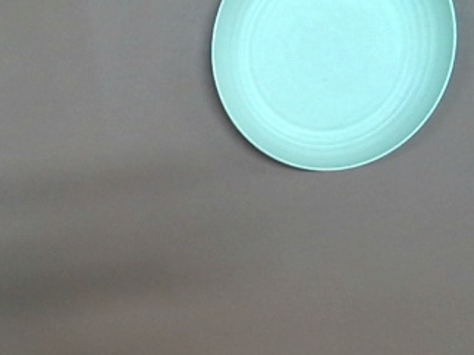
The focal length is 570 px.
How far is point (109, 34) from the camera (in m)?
0.551
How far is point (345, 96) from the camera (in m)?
0.552
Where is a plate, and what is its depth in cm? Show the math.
Position in the image: (333, 34)
Opposite edges: (212, 43), (455, 43)
Size in the image = 455 - 212 = 243 px
Actual size ≈ 22.7 cm
Distance from the camera = focal length · actual size / size in the image = 570 · 22.7 / 243 = 53.2 cm
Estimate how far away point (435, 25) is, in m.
0.526
